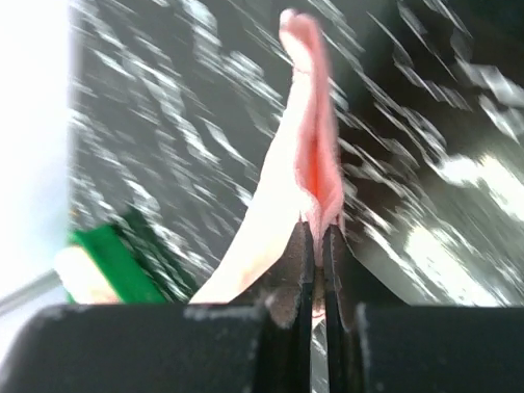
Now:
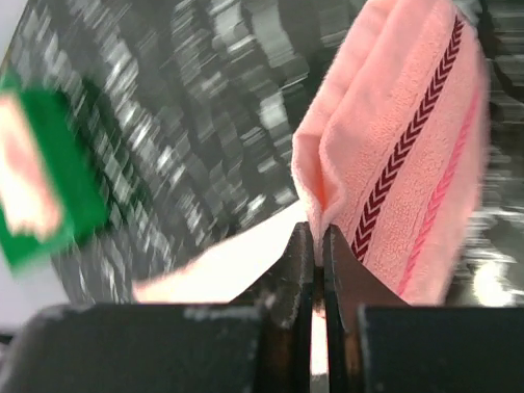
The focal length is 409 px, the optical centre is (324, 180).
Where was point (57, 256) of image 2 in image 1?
hidden
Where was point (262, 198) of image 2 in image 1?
hidden
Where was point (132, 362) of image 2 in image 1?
on the gripper
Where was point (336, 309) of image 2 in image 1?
on the gripper
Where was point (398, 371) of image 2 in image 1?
on the gripper
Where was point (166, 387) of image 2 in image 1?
on the gripper
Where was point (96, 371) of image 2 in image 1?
on the gripper
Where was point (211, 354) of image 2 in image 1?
on the gripper
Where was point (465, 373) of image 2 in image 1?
on the gripper
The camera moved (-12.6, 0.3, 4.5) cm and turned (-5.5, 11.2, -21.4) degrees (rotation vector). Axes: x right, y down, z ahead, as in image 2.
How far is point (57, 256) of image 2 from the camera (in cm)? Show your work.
Match in image 1: hidden, so can't triangulate
Depth ≈ 79.8 cm
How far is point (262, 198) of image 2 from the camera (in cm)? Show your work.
Match in image 1: hidden, so can't triangulate
Depth ≈ 41.6 cm
